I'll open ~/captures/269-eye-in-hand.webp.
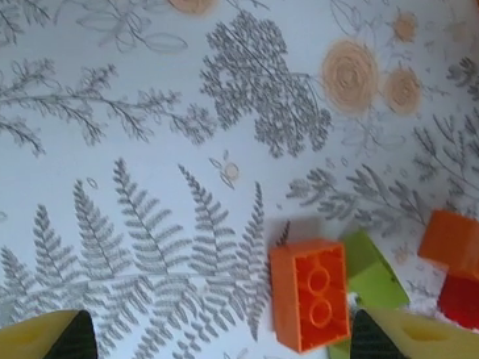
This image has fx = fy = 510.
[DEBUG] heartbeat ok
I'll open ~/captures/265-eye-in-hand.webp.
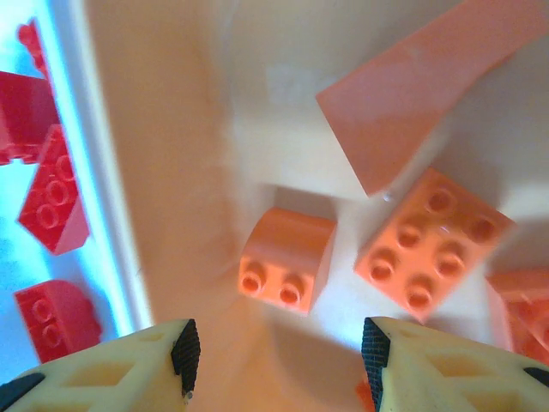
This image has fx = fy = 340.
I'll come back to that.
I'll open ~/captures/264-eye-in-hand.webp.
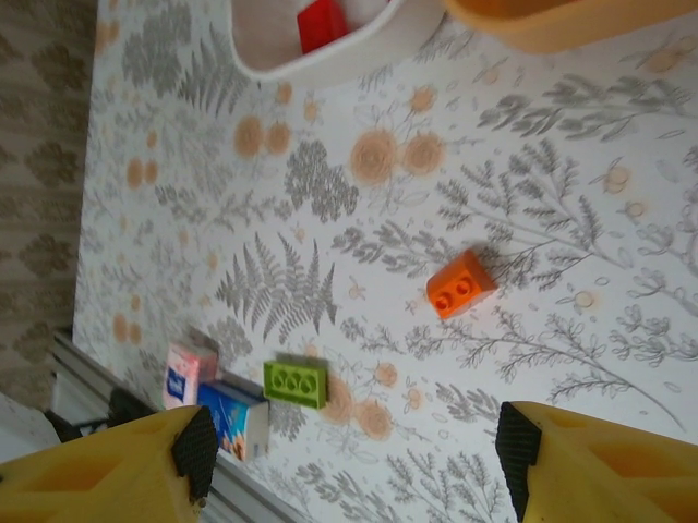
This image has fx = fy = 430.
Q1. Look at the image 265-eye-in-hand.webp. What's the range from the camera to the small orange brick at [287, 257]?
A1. Close to 13.1 centimeters.

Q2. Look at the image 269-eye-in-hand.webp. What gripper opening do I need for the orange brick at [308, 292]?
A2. Looks like 3.7 centimeters.

